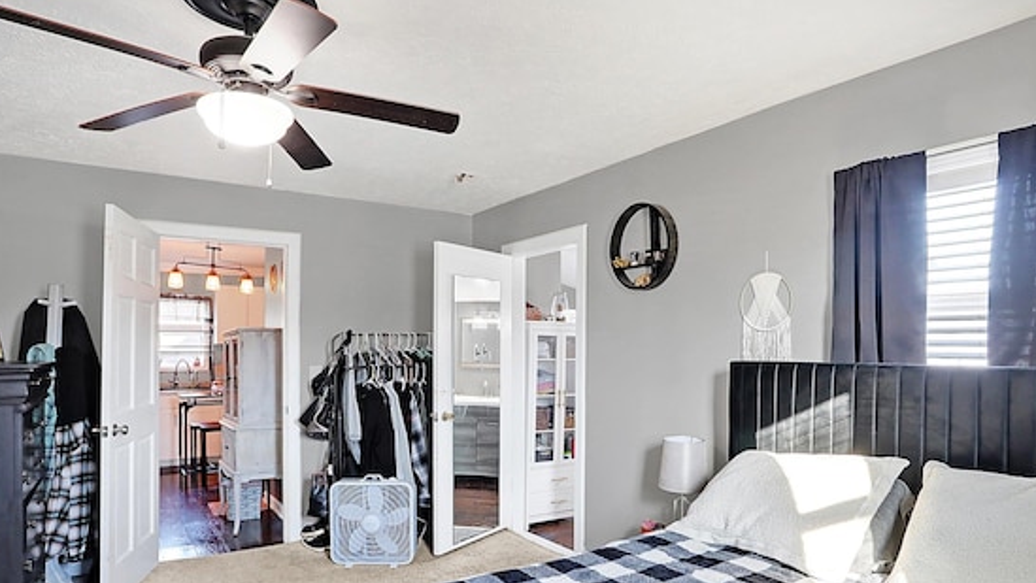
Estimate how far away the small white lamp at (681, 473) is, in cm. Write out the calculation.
Opposite edges: (688, 435), (679, 519)
Real span ~ 38.9 cm
Span in the image = sqrt((688 - 679)**2 + (519 - 435)**2) = 84 px
Focal length ~ 650 px
Distance from the camera = focal length * real span / span in the image = 650 * 38.9 / 84 = 301.0 cm
